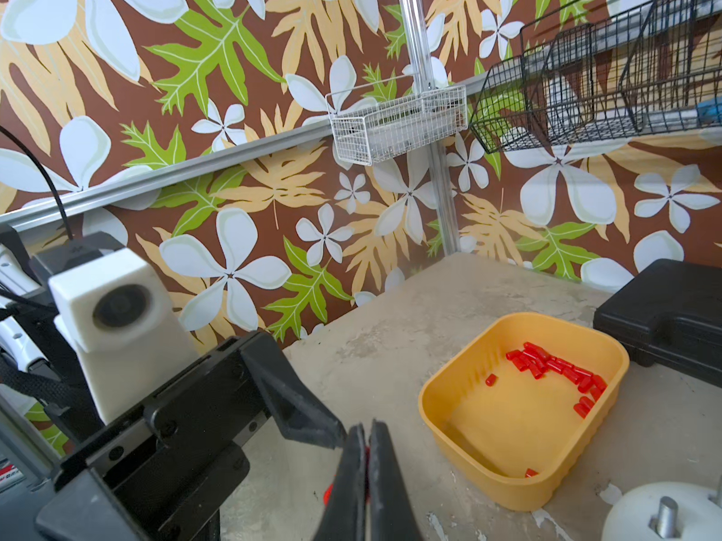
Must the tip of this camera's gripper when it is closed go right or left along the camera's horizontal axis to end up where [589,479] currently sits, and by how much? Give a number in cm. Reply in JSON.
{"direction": "right", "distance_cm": 23.8}

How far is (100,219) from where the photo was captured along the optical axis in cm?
54.5

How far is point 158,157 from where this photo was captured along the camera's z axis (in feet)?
1.85

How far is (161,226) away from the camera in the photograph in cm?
59.1

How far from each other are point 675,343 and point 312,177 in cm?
66.5

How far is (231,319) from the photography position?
69.3 centimetres

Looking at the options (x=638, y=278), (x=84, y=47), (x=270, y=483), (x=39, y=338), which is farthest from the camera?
(x=84, y=47)

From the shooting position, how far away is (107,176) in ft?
1.76

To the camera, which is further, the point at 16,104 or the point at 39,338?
the point at 16,104

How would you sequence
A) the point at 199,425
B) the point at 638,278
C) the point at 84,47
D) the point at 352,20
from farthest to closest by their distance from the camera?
the point at 352,20, the point at 84,47, the point at 638,278, the point at 199,425

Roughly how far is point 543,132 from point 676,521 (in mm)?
562

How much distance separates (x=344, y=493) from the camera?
67mm

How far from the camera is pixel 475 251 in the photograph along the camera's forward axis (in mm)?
875

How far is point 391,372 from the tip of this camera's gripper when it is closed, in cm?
46.6

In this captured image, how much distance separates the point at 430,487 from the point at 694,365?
0.34 m

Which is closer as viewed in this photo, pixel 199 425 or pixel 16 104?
pixel 199 425

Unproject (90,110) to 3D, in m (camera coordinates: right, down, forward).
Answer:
(-0.453, -0.250, 0.510)

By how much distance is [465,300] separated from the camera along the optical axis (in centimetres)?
66.6

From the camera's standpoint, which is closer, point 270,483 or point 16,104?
point 270,483

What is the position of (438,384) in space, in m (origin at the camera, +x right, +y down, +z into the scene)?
(0.105, 0.144, 0.411)

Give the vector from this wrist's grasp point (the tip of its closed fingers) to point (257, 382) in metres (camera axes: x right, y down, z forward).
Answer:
(-0.065, 0.014, 0.093)

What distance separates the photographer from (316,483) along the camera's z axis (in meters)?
0.41

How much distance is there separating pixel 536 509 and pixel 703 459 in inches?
6.79

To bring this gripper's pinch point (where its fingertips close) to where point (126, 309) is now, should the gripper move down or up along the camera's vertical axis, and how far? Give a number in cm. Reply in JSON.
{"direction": "up", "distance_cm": 3.4}

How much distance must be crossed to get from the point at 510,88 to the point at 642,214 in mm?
312

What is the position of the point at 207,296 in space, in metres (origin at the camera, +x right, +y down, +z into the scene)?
(-0.331, 0.053, 0.658)

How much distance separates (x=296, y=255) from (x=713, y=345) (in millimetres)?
691
